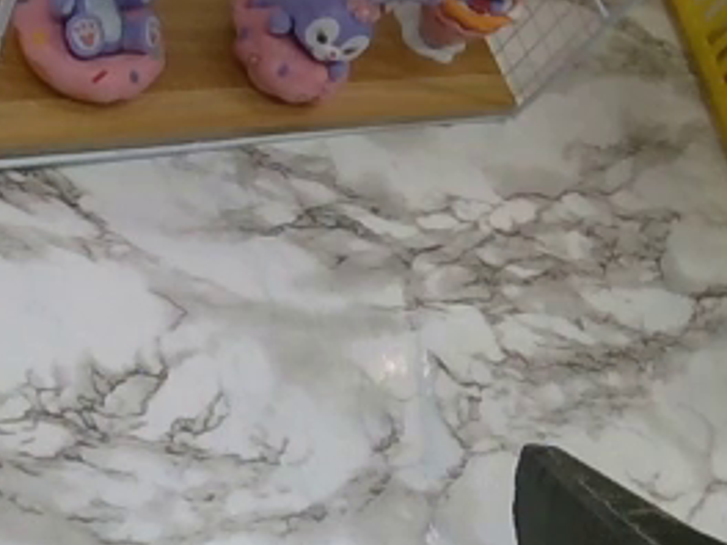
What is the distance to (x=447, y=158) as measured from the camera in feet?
1.775

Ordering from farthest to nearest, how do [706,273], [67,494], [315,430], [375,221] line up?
[706,273] > [375,221] > [315,430] > [67,494]

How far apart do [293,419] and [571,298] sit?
17.8 cm

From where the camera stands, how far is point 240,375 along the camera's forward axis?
16.72 inches

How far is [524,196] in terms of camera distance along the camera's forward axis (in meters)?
0.558

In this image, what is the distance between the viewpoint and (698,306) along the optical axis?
1.929 feet

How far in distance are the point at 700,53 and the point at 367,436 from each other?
371mm

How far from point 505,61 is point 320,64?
0.165m

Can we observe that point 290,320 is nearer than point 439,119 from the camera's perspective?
Yes

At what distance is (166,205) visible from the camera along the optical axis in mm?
443

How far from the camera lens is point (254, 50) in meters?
0.460

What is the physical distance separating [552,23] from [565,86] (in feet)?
0.145

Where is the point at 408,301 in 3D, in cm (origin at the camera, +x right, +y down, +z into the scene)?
(1.9, 1.3, 48.6)

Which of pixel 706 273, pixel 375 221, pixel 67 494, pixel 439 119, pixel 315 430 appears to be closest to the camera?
pixel 67 494

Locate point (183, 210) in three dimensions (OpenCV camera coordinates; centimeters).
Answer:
(-7.5, -2.5, 44.6)

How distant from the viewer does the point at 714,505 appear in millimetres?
528

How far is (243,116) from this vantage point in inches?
18.36

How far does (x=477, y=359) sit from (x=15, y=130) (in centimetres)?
22.4

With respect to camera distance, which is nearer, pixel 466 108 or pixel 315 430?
pixel 315 430

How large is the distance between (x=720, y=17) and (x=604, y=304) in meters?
0.222

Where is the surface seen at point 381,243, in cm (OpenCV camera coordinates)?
(0.7, -1.3, 49.4)

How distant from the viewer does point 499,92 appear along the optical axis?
56.4 centimetres

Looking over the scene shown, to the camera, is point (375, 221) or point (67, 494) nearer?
point (67, 494)
